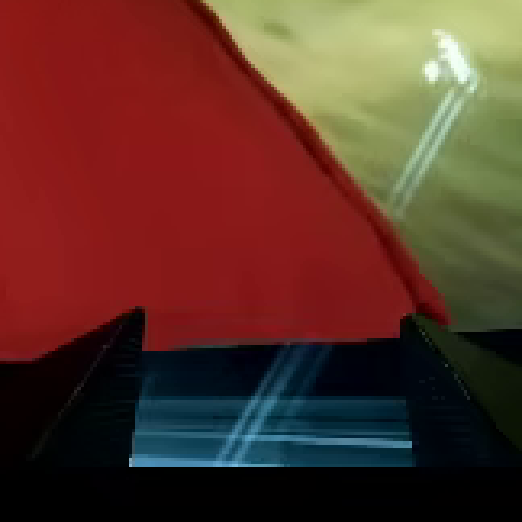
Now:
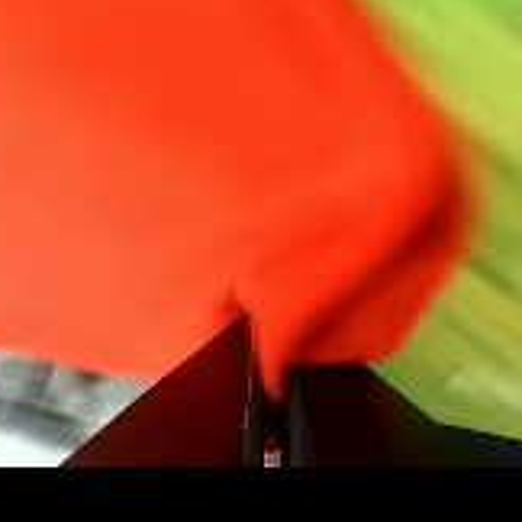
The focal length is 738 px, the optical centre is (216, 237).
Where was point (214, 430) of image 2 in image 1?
on the gripper
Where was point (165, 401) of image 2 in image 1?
on the gripper
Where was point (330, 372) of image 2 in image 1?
on the gripper
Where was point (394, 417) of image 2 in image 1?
on the gripper
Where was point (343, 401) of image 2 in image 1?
on the gripper
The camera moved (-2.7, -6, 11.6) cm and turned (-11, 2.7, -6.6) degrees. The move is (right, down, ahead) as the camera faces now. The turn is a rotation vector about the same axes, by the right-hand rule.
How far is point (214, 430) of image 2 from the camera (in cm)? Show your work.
In image 1: it moves with the camera, so can't triangulate
Depth by eye ≈ 10.7 cm
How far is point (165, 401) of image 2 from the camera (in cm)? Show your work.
In image 1: it moves with the camera, so can't triangulate
Depth by eye ≈ 11.5 cm
